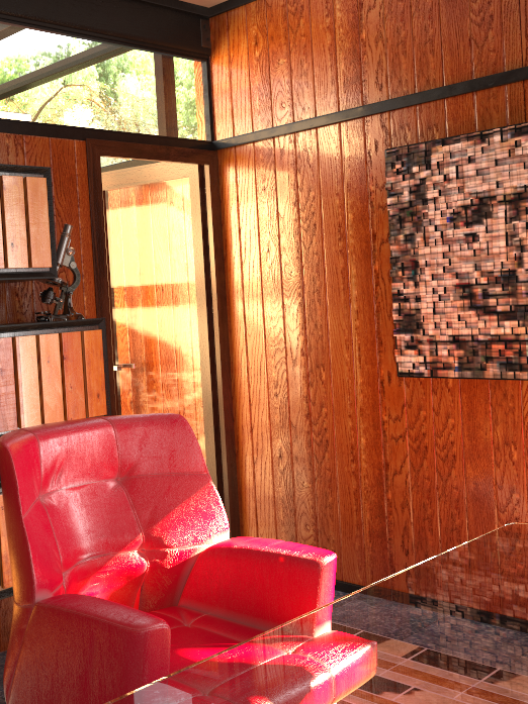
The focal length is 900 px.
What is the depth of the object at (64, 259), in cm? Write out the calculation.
Endpoints: (65, 224), (70, 318)
Real size ≈ 34.7 cm
Apparent size = sqrt((70 - 65)^2 + (318 - 224)^2) = 94 px
Distance = focal length * real size / apparent size = 900 * 34.7 / 94 = 332.2 cm
